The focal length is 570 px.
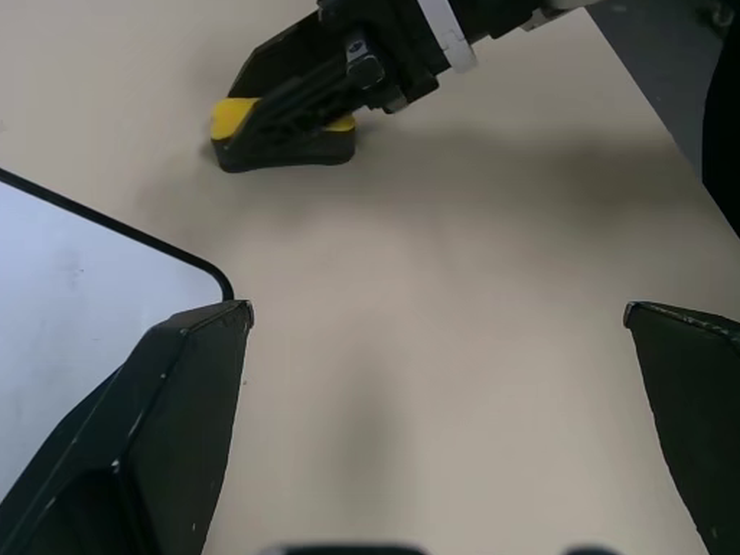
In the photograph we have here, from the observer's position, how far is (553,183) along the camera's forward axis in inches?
11.37

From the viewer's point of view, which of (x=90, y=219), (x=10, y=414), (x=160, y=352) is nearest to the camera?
(x=160, y=352)

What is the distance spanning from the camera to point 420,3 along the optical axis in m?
0.219

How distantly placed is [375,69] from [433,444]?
0.485ft

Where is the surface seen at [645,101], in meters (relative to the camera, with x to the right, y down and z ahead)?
(0.173, -0.111, 0.347)

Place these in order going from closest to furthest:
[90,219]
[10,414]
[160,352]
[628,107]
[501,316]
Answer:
[160,352]
[10,414]
[90,219]
[501,316]
[628,107]

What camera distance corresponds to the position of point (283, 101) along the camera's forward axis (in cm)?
25.4

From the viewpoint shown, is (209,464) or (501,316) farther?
(501,316)

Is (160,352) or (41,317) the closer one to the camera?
(160,352)

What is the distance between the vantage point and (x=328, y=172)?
292mm

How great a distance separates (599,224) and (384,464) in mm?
158

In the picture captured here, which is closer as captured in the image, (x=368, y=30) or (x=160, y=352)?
(x=160, y=352)

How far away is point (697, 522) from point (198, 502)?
0.069 m

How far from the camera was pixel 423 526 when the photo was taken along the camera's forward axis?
0.601 ft

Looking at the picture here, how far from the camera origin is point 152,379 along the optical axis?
68 mm

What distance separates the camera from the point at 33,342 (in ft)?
0.543

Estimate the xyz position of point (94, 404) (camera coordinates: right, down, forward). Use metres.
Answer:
(-0.031, 0.014, 0.066)

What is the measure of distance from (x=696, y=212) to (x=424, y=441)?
0.188 m

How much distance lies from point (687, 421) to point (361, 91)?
0.661ft

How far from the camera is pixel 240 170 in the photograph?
0.289 metres

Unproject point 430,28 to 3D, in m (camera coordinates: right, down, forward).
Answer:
(0.024, -0.100, 0.226)

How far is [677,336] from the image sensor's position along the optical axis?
0.277ft

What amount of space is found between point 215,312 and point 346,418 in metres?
0.126
